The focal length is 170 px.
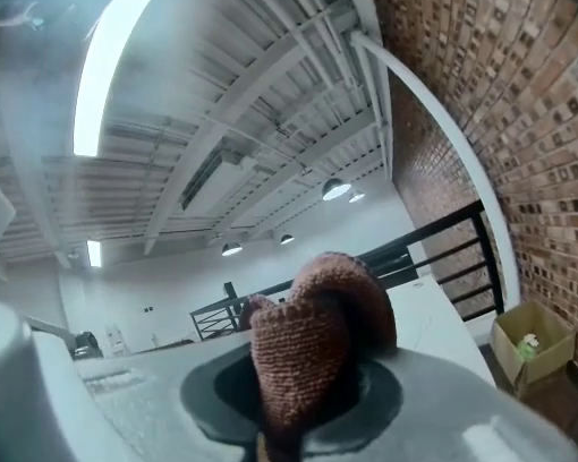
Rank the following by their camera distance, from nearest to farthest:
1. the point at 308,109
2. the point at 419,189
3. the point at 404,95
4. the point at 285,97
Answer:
1. the point at 404,95
2. the point at 285,97
3. the point at 308,109
4. the point at 419,189

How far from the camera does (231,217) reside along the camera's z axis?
14.340ft

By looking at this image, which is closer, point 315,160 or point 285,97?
point 285,97

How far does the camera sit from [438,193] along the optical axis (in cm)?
175.2

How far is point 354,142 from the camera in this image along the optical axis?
11.198 feet

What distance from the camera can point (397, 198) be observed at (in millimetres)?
4748

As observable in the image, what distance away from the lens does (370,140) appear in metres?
3.55

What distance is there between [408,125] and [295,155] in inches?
82.16

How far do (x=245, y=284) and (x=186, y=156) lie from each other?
448.4 centimetres

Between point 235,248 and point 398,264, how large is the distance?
5.58 metres

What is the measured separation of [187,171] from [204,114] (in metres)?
0.92

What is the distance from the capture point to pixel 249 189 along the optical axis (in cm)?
378.9

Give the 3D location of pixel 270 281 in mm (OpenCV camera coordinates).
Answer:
(-696, 1850, 6111)

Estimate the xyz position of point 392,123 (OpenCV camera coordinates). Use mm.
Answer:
(1502, -1603, 2070)

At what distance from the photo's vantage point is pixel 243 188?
362.5 centimetres

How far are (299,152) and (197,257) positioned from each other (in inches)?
160.03

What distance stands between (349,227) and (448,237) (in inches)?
139.00

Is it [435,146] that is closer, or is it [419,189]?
[435,146]

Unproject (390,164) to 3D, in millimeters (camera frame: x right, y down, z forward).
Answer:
(2588, -1741, 3883)

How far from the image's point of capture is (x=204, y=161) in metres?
2.34

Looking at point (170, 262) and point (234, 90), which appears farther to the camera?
point (170, 262)

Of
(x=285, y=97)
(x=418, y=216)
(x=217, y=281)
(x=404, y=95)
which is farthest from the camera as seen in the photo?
(x=217, y=281)

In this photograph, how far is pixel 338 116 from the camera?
248.1 centimetres
